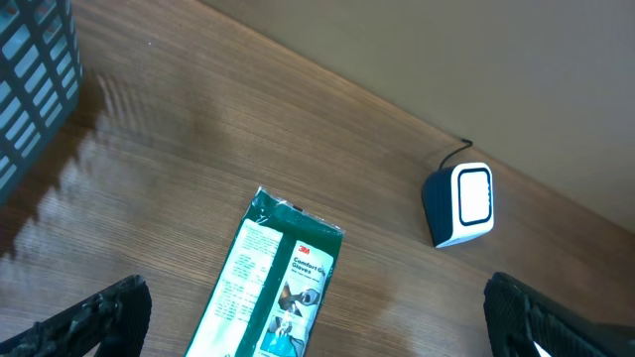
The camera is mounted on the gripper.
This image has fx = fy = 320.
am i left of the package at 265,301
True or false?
false
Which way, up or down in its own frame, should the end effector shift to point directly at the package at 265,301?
down
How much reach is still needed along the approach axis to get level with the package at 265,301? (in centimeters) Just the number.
21
